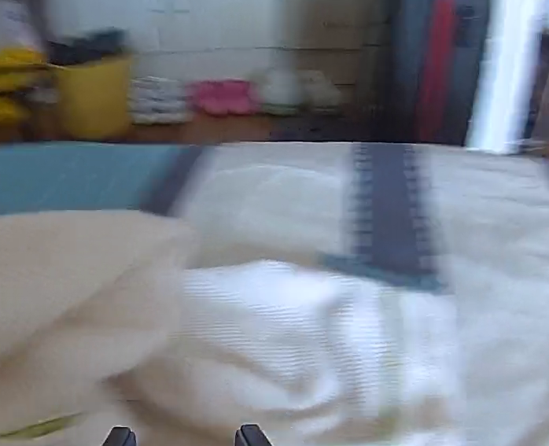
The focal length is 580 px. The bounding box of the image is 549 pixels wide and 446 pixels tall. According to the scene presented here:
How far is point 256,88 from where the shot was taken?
5.633 ft

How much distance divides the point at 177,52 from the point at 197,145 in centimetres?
134.4

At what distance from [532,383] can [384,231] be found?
0.15 meters

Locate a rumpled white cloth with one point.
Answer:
(308, 345)

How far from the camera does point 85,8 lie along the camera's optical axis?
162.7 cm

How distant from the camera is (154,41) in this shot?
1.72 metres

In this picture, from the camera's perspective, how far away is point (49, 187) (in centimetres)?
45.4

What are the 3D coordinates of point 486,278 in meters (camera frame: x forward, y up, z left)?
(0.362, -0.032, -0.138)

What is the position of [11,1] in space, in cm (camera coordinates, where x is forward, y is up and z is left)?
(164.0, 73.6, 79.7)

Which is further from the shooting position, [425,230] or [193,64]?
[193,64]

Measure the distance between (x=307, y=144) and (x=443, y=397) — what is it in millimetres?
294

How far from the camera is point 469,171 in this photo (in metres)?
0.48

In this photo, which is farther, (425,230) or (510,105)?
(510,105)

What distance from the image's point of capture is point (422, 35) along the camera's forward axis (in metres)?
1.00

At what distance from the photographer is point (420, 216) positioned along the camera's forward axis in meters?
0.42

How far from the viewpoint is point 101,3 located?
1.63 m

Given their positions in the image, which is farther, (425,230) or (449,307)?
(425,230)

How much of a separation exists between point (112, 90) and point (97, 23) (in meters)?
0.36
